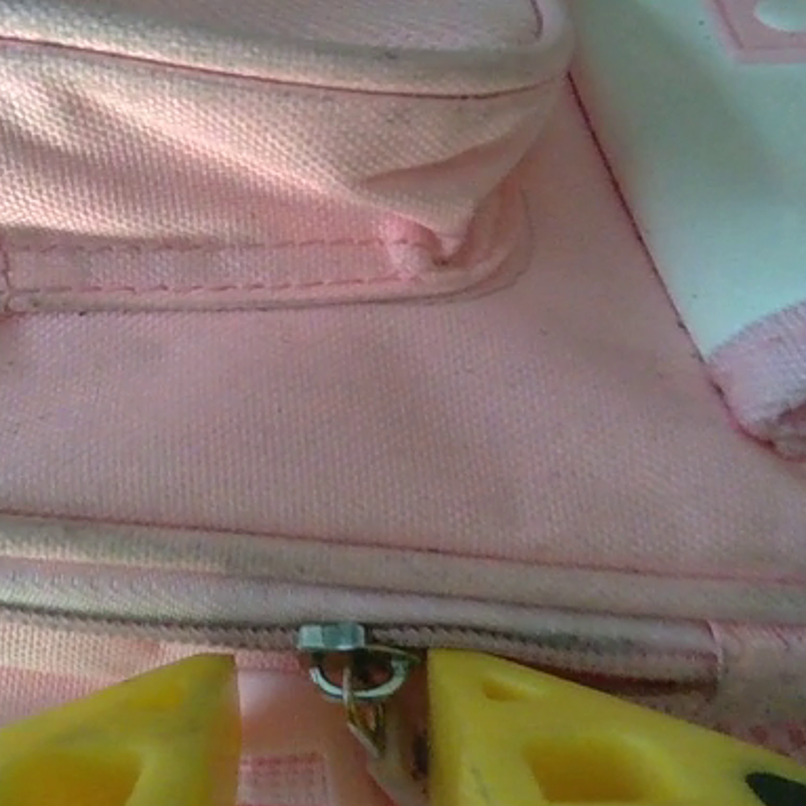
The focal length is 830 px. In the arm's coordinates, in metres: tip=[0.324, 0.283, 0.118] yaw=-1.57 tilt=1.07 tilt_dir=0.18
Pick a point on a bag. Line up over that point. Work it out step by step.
Bag: pixel (209, 179)
Where the gripper would land: (327, 694)
Error right in the picture ~ -0.003 m
Error up in the picture ~ 0.052 m
Picture right, in the arm's axes = (cos(yaw), sin(yaw)) = (cos(-1.57), sin(-1.57)) = (0.001, -1.000)
Picture up, in the arm's axes = (-sin(yaw), cos(yaw)) = (1.000, 0.001)
Move = error right * picture right + error up * picture up = -0.003 * (0.001, -1.000) + 0.052 * (1.000, 0.001) = (0.052, 0.003) m
Target = tip + move = (0.324, 0.283) + (0.052, 0.003) = (0.376, 0.286) m
Distance to move = sqrt(0.052**2 + 0.003**2) = 0.052 m
Already lined up (within 0.02 m)? 0.052 >= 0.02, so no
